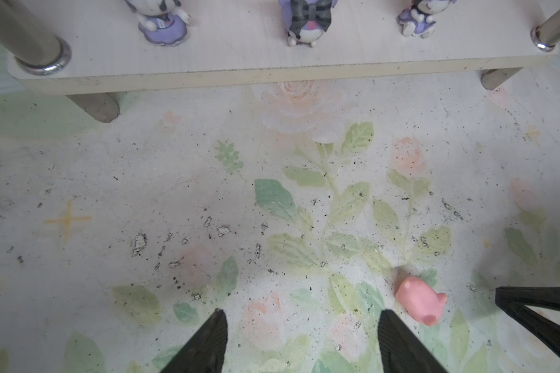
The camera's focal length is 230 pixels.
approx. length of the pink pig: 4.6 centimeters.
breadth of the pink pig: 3.2 centimeters.
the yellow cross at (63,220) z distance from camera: 19.1 centimeters.
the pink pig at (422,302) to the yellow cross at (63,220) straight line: 32.0 centimeters.
